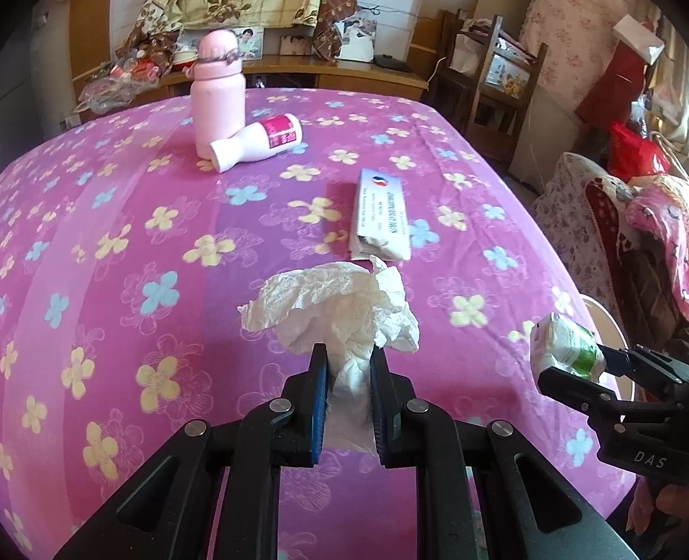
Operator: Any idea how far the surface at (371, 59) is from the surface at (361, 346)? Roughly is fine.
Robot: about 164 cm
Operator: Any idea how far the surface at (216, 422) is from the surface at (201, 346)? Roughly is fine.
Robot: about 5 cm
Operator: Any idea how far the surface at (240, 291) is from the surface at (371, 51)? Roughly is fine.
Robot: about 159 cm
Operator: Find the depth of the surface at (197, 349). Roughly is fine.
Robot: about 16 cm
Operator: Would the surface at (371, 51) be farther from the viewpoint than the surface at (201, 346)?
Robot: yes
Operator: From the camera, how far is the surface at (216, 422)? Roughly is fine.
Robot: about 14 cm
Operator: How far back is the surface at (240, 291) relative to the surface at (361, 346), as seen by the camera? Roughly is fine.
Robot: about 9 cm
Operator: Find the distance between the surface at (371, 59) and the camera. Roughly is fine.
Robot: about 118 cm
